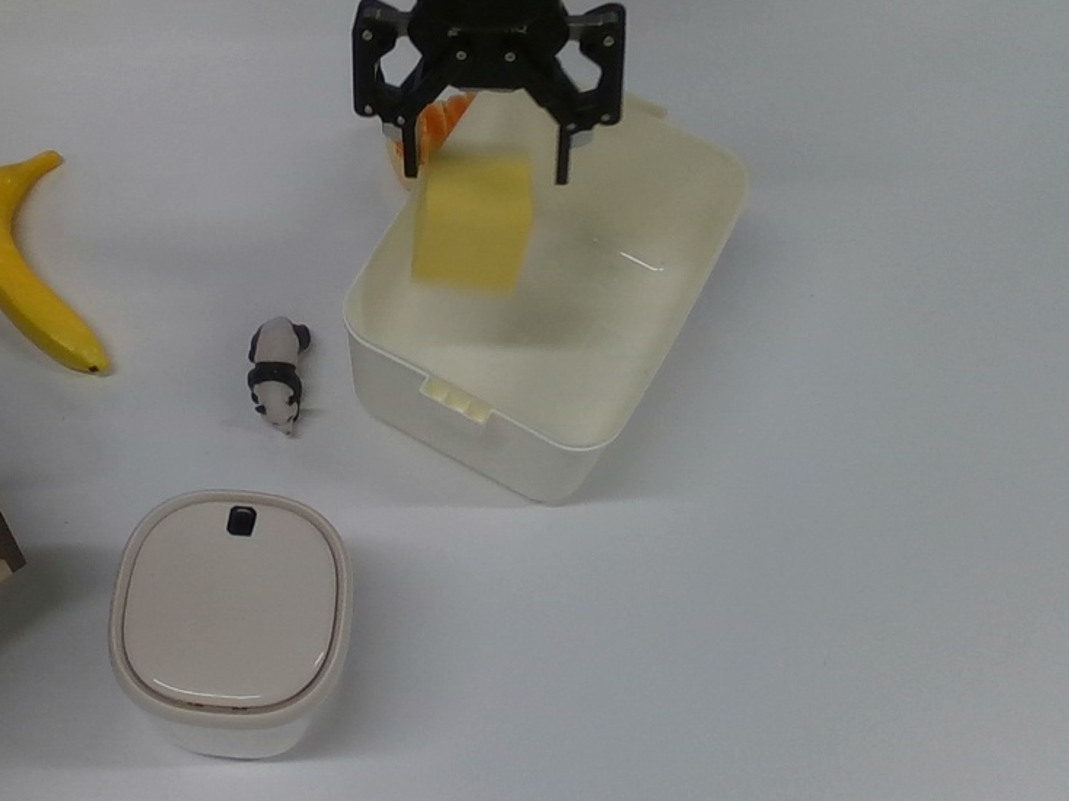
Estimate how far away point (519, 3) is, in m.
0.630
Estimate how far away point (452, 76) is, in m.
0.687
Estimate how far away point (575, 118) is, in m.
0.702
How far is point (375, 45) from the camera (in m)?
0.685
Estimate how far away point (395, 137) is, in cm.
73.5
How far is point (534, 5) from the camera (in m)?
0.635
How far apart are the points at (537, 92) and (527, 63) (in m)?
0.021
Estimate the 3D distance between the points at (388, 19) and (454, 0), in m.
0.057
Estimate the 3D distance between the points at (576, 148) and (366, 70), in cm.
12.5
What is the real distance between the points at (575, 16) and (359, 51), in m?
0.114
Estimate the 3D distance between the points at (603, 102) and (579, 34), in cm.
4.0
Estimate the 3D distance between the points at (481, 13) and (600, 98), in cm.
9.3
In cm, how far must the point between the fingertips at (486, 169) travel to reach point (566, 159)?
4.8
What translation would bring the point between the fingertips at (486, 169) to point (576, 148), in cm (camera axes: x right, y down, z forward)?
4.8, -0.7, -2.9
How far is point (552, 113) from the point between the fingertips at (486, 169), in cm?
6.3
